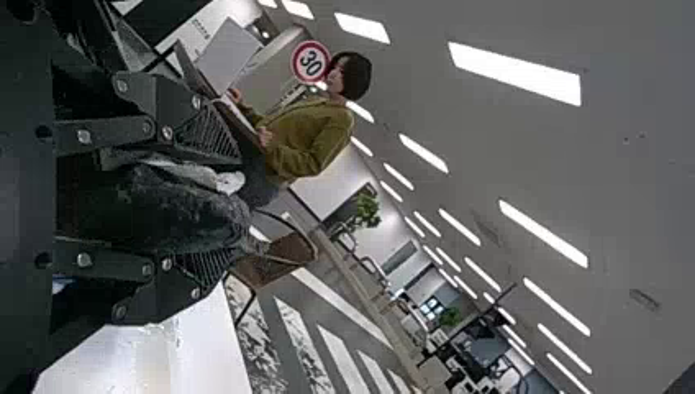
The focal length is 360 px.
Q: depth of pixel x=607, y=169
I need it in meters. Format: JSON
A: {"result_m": 2.7}
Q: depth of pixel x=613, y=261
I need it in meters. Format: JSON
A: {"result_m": 3.5}
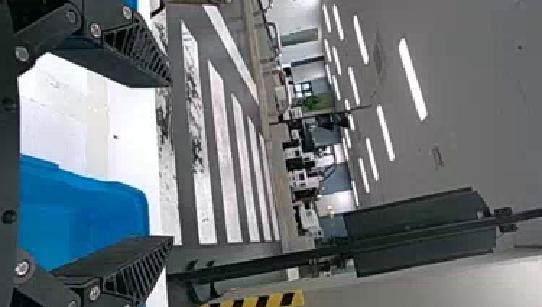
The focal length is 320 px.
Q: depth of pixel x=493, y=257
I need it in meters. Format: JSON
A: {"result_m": 2.3}
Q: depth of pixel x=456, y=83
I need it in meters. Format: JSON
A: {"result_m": 3.3}
